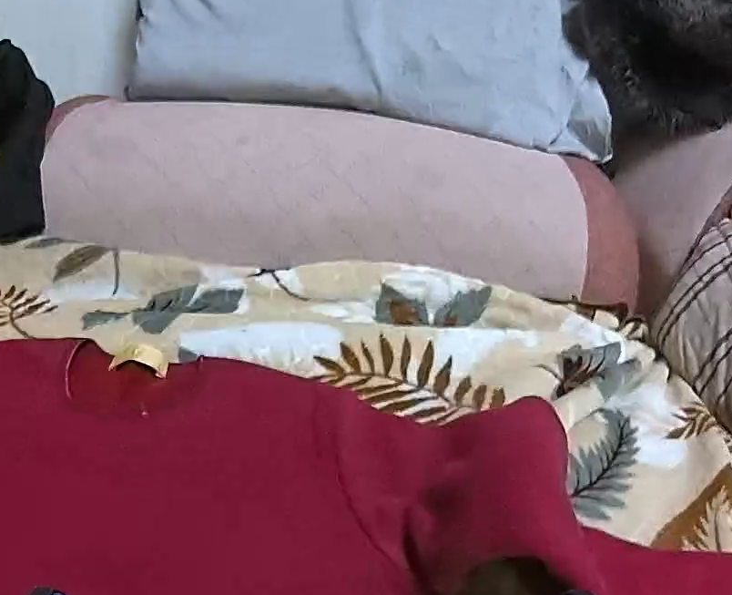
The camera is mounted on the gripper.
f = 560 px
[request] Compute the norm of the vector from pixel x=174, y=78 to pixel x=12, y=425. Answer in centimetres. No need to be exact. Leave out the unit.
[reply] 51
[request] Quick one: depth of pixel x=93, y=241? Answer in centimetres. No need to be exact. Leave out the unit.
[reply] 55
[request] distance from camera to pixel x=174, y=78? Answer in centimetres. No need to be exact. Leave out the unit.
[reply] 65
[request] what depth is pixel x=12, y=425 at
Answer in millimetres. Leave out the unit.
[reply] 293
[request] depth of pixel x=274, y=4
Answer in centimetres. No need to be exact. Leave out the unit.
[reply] 64
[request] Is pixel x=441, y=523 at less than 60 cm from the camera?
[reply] Yes.
